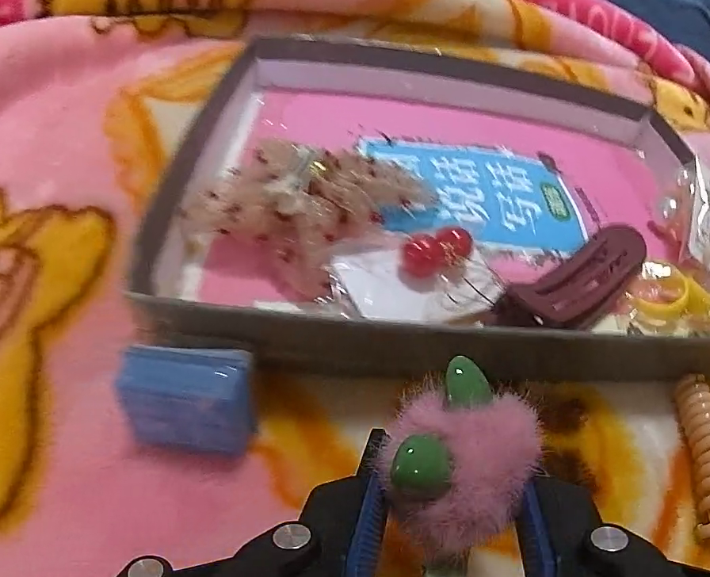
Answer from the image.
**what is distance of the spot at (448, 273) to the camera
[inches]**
7.8 in

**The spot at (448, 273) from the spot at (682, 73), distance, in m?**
0.457 m

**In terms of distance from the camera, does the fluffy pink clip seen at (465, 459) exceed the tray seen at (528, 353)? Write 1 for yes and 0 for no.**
0

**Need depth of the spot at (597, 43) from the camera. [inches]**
16.3 in

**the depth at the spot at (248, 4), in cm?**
36.9 cm

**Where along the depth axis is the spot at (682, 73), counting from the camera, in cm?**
42.0 cm

